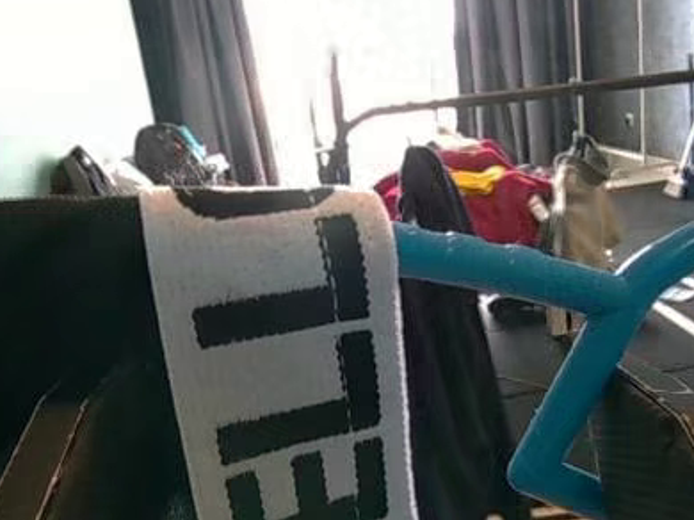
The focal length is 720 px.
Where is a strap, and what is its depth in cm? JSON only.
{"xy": [274, 282], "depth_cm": 8.8}
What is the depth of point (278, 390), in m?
0.090
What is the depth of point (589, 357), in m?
0.102
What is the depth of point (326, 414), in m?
0.091
